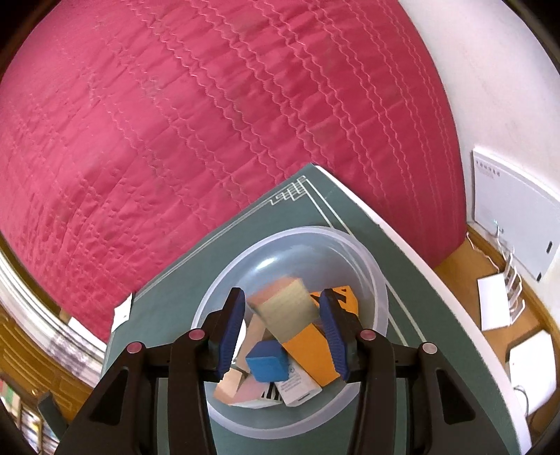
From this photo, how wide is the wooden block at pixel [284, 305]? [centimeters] Maybe 3.0 cm.
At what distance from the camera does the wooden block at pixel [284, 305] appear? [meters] The wooden block at pixel [284, 305] sits about 0.116 m away.
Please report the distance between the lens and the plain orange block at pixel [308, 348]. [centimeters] That's 14.9 cm.
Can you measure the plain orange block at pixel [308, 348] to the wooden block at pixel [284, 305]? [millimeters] Looks like 61 mm.
